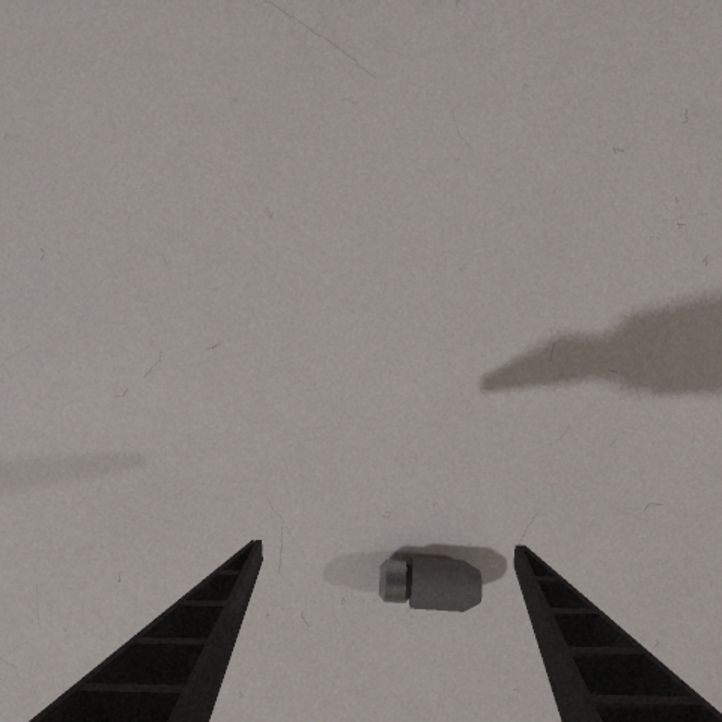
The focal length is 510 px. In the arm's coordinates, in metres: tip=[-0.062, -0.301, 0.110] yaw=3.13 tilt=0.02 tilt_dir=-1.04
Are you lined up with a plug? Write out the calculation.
Plug: pixel (430, 584)
Spot straight below the gripper: (390, 426)
Offset right in the picture ≈ 0.018 m
Offset up in the picture ≈ -0.063 m
Picture right, in the arm's axes = (cos(yaw), sin(yaw)) = (cos(3.13), sin(3.13)) = (-1.000, 0.012)
Picture up, in the arm's axes = (-sin(yaw), cos(yaw)) = (-0.012, -1.000)
Move = offset right × picture right + offset up × picture up = 0.018 × (-1.000, 0.012) + (-0.063) × (-0.012, -1.000) = (-0.017, 0.063) m
New position = tip + move = (-0.062, -0.301) + (-0.017, 0.063) = (-0.079, -0.238) m
Distance to move = √((-0.017)² + 0.063²) = 0.065 m
Lined up (within 0.02 m)? 0.065 ≥ 0.02, so no
